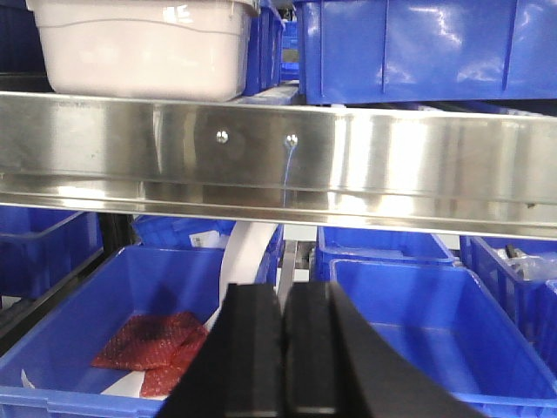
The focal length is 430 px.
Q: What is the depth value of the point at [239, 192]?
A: 36.5 cm
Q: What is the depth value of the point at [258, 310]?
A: 10.3 cm
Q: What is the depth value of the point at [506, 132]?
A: 33.2 cm
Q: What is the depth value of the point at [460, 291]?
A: 96.0 cm
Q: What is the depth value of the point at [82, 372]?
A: 80.4 cm
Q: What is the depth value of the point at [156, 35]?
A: 44.1 cm
